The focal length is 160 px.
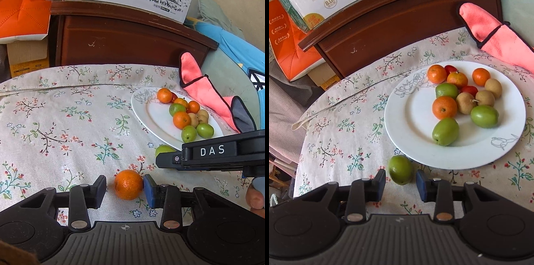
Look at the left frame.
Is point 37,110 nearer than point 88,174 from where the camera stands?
No

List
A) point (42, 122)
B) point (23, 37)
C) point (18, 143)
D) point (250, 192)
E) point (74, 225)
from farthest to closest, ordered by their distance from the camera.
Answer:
point (23, 37)
point (42, 122)
point (18, 143)
point (250, 192)
point (74, 225)

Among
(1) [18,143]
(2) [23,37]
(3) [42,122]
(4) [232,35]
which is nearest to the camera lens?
(1) [18,143]

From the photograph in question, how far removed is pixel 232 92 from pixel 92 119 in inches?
16.66

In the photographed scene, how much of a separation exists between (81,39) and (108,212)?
1.045 feet

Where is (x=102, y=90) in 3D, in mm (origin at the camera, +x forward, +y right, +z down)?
(310, -61, -85)

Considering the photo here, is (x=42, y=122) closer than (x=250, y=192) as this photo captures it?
No

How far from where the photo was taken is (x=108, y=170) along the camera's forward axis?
0.610 feet

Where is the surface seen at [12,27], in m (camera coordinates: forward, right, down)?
(0.229, -0.279, -0.258)

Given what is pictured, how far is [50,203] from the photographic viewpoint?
71mm

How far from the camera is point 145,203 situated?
0.167m

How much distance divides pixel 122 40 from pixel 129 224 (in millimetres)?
358

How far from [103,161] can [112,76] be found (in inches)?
8.23

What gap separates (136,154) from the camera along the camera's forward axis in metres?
0.215

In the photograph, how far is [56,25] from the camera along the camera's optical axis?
0.254 m

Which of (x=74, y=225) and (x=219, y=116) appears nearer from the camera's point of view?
(x=74, y=225)

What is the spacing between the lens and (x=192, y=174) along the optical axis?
212 mm

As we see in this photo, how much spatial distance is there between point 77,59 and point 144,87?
0.572 feet

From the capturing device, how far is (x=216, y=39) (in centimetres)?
41.7

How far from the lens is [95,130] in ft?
0.747

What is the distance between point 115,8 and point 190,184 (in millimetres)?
338

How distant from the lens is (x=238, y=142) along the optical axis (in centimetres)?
8.9

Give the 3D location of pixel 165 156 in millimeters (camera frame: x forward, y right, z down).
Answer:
(180, 39, 28)
